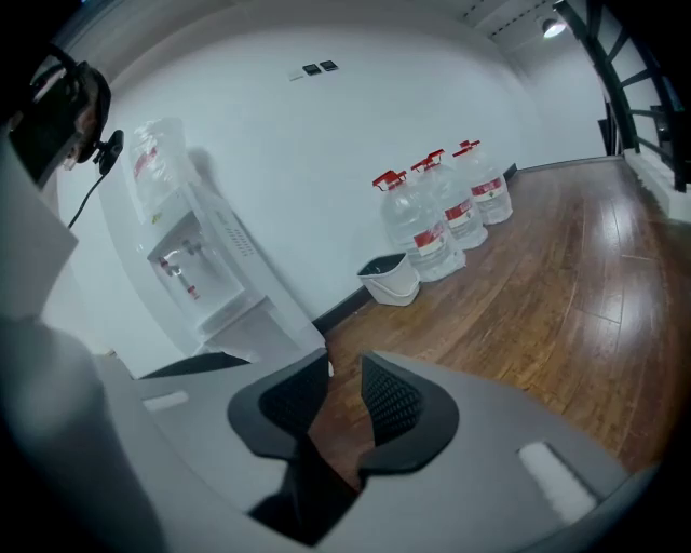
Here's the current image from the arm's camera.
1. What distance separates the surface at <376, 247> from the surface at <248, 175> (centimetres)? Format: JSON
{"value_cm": 71.3}
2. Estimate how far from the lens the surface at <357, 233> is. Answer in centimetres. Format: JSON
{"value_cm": 79.1}
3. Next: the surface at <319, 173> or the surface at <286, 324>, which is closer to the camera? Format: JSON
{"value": "surface at <286, 324>"}
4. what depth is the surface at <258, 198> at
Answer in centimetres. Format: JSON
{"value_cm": 65.1}
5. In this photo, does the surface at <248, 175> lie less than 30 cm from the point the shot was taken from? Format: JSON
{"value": false}
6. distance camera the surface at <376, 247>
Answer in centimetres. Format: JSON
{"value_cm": 82.7}
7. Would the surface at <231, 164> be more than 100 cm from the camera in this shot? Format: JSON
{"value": false}
